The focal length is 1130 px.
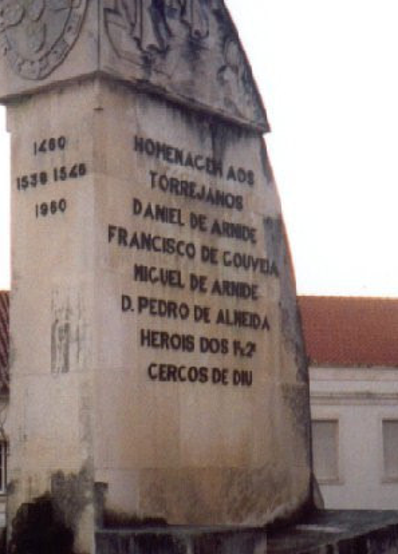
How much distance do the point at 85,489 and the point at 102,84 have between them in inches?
98.5

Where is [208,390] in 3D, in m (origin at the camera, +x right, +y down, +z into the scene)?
(0.06, 0.75, 7.50)

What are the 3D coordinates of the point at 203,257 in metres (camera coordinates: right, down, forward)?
(0.02, -0.13, 7.67)

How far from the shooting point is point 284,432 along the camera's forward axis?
814 centimetres

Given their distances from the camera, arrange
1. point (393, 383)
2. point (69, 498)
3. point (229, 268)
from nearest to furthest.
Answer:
point (69, 498) → point (229, 268) → point (393, 383)

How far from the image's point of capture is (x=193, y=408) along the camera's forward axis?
7338 mm

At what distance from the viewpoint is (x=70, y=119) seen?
7.14 metres

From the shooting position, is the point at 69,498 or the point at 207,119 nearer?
the point at 69,498

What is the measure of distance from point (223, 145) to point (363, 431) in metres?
27.7

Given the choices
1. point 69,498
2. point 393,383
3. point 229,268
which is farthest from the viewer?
point 393,383

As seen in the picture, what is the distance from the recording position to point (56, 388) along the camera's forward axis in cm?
682

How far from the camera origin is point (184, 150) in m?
7.69

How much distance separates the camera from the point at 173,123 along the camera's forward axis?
25.0 feet

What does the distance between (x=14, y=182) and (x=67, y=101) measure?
0.64 m

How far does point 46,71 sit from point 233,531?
3.14 m

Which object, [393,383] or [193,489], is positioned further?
[393,383]

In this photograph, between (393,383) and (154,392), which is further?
(393,383)

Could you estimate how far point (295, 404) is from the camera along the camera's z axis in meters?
8.31

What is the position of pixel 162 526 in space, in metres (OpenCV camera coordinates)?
(-0.22, 1.54, 6.88)

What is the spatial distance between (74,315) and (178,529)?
4.74 ft

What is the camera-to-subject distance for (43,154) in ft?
23.7

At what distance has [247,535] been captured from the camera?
632cm

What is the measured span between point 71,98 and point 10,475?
240 cm
